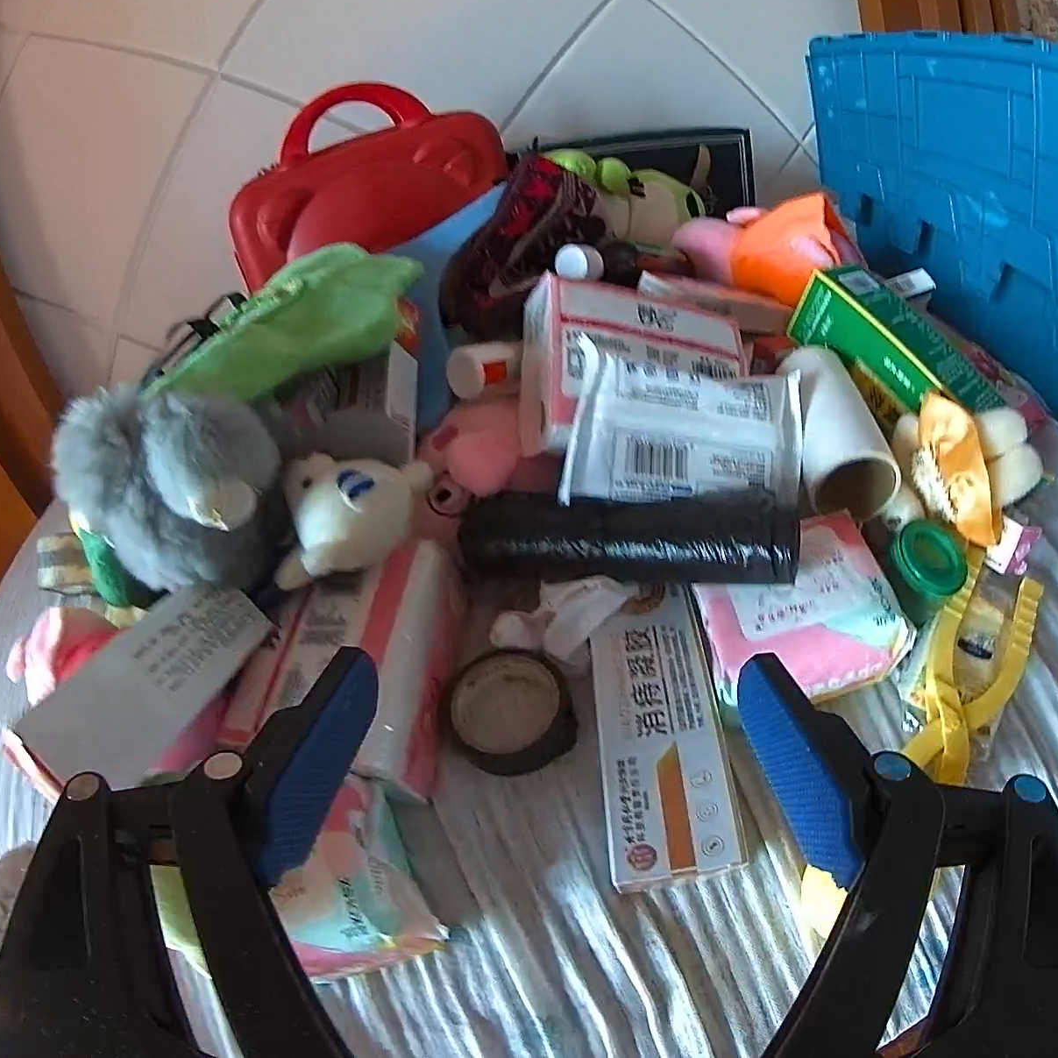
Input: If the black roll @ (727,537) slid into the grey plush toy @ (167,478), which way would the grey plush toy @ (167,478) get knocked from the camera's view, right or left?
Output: left
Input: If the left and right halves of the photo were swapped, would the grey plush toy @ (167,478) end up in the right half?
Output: yes
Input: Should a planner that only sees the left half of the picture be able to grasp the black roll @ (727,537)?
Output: no
